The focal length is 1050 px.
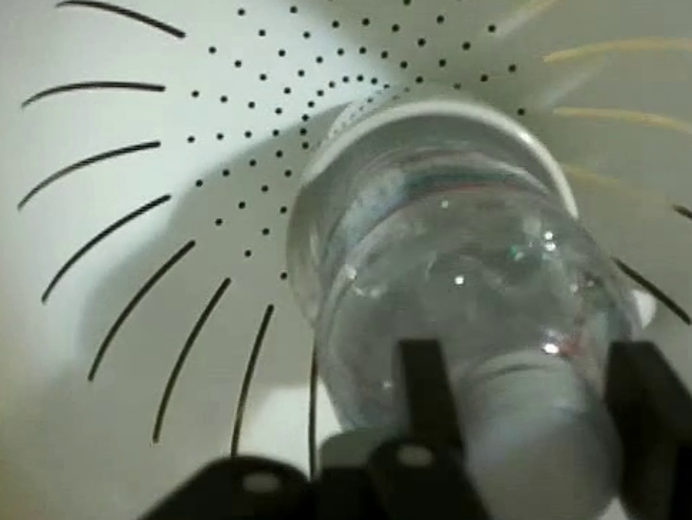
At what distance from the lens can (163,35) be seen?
13.66 inches

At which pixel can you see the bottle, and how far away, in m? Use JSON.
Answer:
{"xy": [408, 299], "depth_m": 0.190}

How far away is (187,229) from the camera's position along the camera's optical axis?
14.91 inches

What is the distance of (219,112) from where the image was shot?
1.215 feet

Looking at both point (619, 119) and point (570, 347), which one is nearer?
point (570, 347)

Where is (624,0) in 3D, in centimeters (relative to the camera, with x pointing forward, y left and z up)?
(33.6, -8.8, 8.2)

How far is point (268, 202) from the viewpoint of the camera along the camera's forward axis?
0.389 m

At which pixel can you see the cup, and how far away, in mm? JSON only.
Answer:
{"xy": [408, 113], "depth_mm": 255}

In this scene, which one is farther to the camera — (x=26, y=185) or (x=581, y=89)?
(x=581, y=89)

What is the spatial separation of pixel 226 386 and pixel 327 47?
0.409 ft

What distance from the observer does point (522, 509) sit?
155 millimetres

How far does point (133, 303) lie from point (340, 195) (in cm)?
13.8

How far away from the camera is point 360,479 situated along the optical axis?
128 millimetres

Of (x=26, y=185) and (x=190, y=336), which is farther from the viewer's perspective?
(x=190, y=336)

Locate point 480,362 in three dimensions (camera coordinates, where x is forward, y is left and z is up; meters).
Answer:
(0.169, -0.022, -0.017)

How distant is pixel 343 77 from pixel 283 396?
11.7cm

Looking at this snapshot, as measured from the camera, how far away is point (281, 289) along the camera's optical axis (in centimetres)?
39.7

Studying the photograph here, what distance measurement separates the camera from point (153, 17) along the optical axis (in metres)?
0.340
